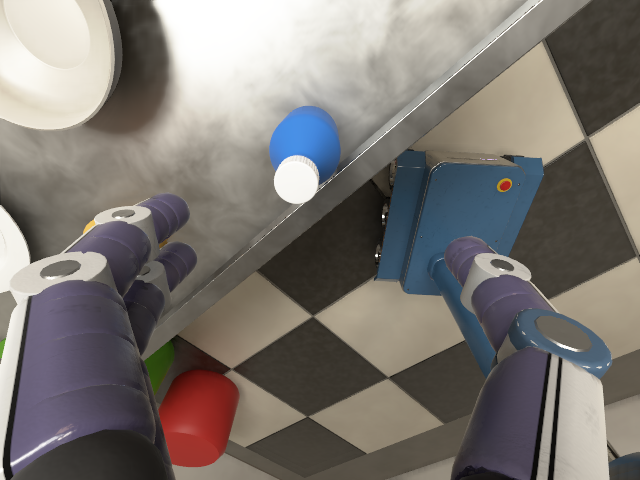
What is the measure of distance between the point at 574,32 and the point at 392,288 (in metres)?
1.21

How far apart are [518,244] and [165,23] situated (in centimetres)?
158.7

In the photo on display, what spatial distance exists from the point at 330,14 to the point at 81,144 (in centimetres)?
31.6

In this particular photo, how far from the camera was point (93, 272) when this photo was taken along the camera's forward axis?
0.07 m

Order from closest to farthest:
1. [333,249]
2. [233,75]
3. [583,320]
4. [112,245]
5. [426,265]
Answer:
[112,245] < [233,75] < [426,265] < [333,249] < [583,320]

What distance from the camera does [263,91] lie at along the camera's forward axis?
0.31 m

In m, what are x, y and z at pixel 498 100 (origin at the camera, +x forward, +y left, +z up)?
(1.085, -0.669, 0.523)

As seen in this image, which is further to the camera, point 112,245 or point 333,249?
point 333,249

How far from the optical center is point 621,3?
36.81 inches

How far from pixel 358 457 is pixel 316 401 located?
35.70 inches

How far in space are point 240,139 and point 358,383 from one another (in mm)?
2002

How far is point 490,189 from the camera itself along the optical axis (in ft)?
3.23

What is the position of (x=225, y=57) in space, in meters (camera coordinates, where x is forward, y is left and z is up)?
(0.294, 0.096, 0.185)

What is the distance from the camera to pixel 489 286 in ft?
0.32

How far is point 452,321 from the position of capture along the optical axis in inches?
65.35

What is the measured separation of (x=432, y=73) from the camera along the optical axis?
29.6 cm

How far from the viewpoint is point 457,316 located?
0.90m

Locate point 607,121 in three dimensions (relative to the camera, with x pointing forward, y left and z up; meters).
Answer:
(1.111, -1.105, 0.455)

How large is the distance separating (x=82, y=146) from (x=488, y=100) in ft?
4.09

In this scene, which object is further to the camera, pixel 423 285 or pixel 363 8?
pixel 423 285

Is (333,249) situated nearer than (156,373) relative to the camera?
Yes

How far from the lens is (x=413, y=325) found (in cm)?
168.4

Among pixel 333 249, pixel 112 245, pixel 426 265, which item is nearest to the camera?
pixel 112 245
